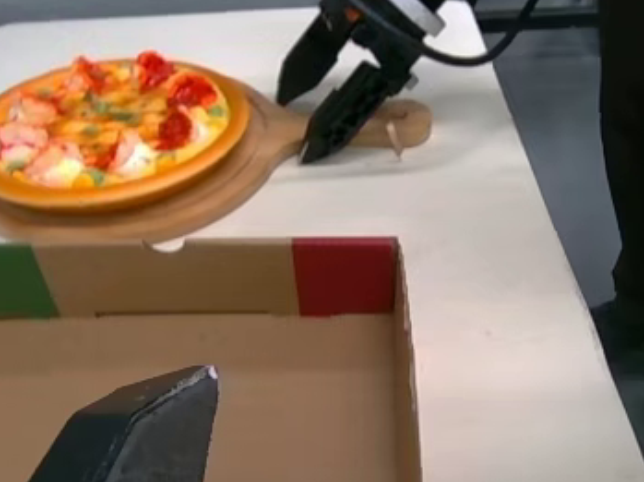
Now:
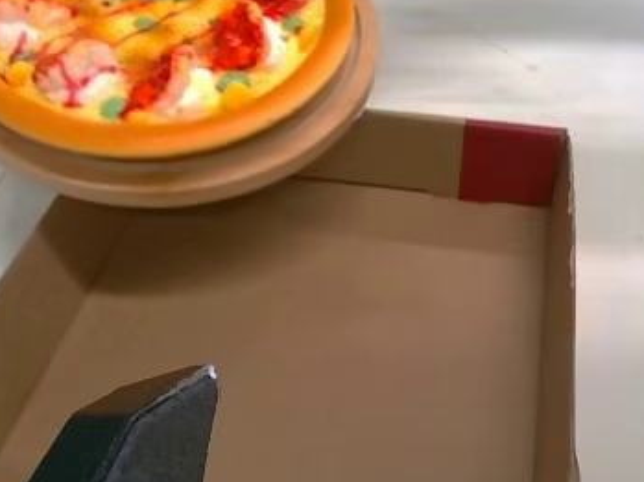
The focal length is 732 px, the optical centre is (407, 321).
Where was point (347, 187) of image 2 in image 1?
[182, 316]
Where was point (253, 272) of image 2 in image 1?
hidden
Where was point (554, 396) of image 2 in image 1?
out of view
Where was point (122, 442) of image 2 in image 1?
on the gripper
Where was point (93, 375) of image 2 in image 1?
out of view
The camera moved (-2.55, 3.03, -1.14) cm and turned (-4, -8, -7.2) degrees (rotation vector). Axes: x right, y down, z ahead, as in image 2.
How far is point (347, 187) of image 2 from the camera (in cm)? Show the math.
In image 1: (182, 316)
Lens distortion: small
Without the rotation = (182, 316) rotated by (4, 8, 7.2) degrees = (294, 245)
Disparity in y = 245 − 187 = 58 px
Pixels from centre = 245 − 321 = -76 px
Depth = (focal length × move down − pixels from centre × move ahead) / disparity = (732 × 3.03 − (-76) × (-1.14)) / 58 = (2217.96 − 86.64) / 58 = 2131.32 / 58 = 36.7 cm
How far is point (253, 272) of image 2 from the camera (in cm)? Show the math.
In image 1: hidden, so can't triangulate
Estimated depth ≈ 33.2 cm
